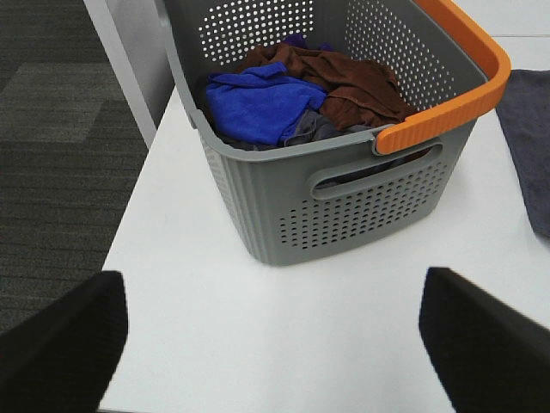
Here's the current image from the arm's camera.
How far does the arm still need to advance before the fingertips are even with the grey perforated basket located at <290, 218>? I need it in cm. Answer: Around 24.3 cm forward.
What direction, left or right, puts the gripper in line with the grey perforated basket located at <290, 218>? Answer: Going by the photo, right.
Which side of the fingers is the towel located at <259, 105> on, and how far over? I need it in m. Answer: For the towel located at <259, 105>: 0.011 m left.
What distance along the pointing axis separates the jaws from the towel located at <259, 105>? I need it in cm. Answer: 41.1 cm from the fingertips.
